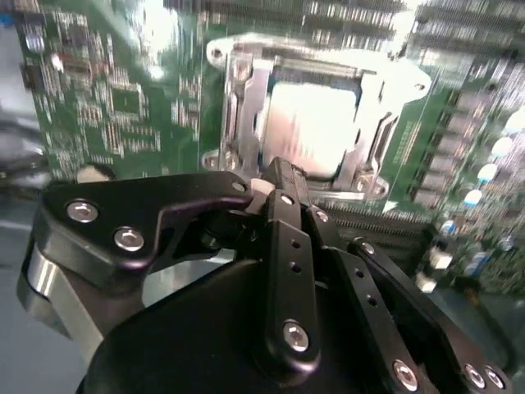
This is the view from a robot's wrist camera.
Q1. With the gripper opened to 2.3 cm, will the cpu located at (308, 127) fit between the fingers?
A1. no

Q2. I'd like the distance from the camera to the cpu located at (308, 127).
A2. I'd say 15.7 cm.

